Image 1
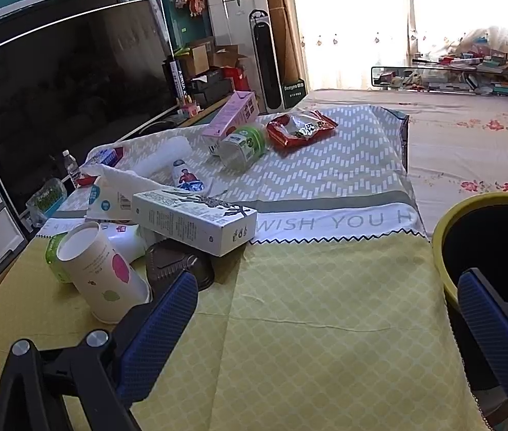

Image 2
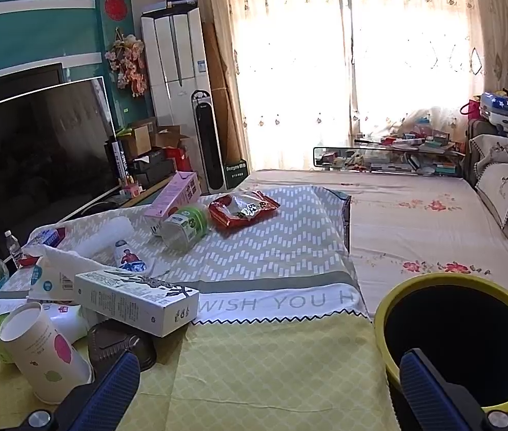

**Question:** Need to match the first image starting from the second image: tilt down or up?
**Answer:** down

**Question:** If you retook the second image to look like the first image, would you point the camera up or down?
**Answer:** down

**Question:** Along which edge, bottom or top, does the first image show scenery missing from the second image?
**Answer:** bottom

